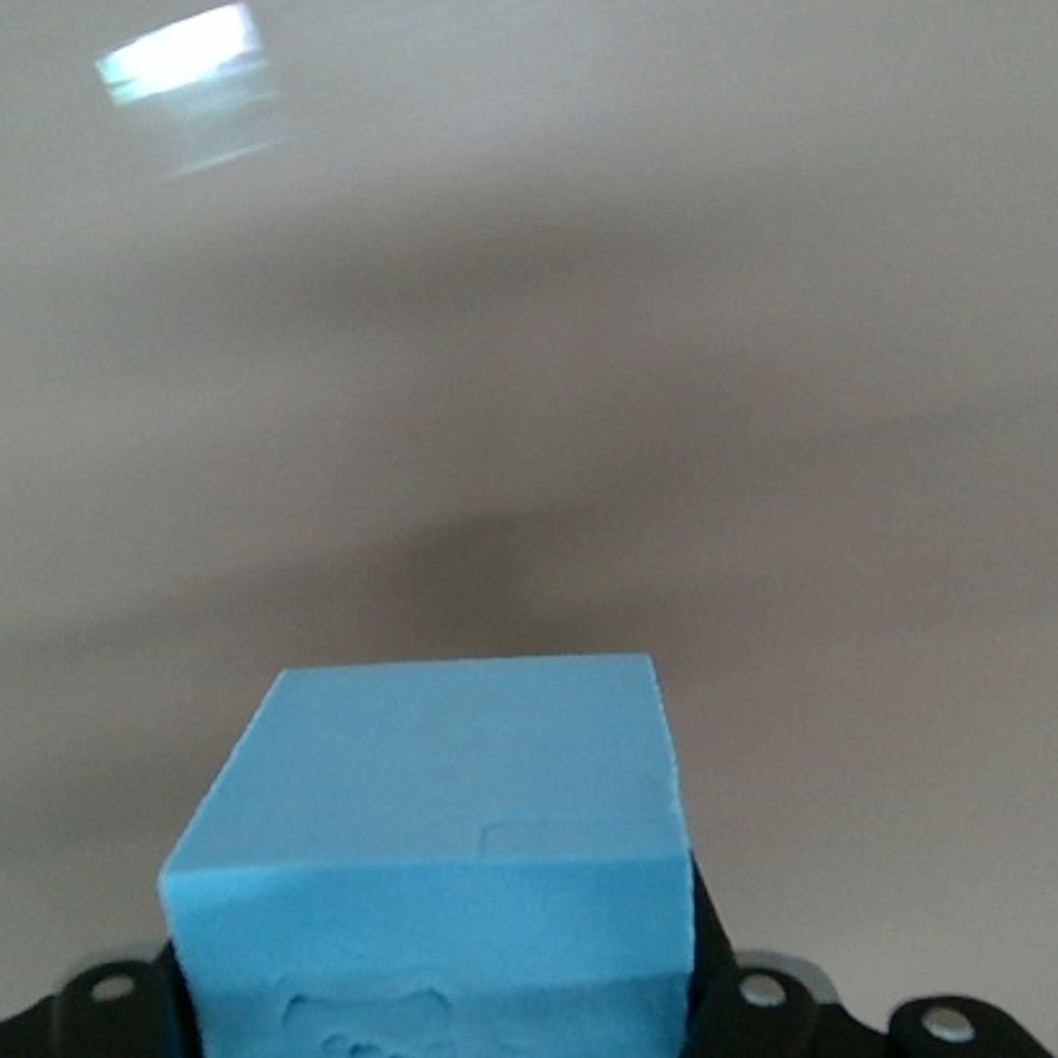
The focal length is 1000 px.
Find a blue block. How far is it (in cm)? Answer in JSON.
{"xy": [426, 885], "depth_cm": 11.4}
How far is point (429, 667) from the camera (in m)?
0.165
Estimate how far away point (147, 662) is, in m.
0.277
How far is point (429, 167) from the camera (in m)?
0.231
